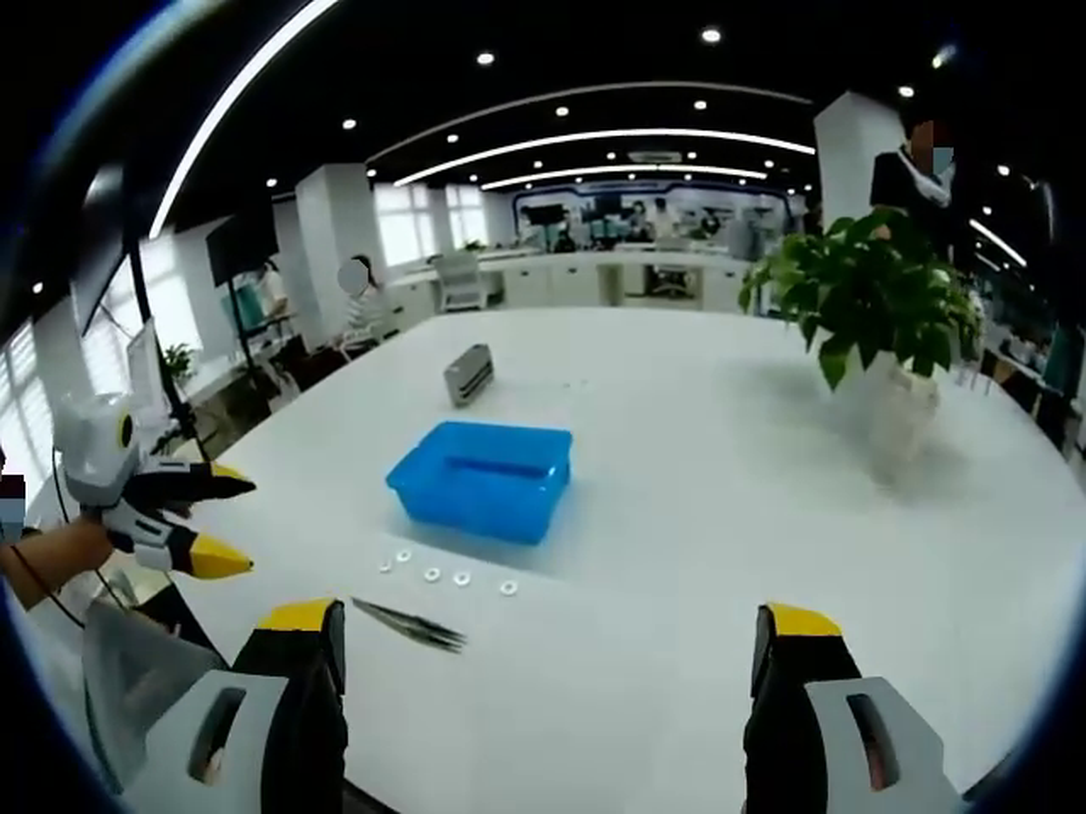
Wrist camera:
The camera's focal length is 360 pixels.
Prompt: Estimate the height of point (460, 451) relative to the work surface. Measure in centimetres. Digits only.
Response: 1.8

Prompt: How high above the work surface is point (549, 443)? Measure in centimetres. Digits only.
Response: 3.9

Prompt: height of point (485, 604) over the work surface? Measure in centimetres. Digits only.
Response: 0.0

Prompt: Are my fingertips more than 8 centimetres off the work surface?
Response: Yes

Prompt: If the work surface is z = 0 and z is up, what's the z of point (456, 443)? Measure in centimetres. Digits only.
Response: 2.9

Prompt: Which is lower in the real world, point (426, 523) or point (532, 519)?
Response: point (426, 523)

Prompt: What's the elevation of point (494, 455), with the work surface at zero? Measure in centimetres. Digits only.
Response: 1.6

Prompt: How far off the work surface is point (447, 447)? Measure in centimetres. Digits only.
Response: 2.5

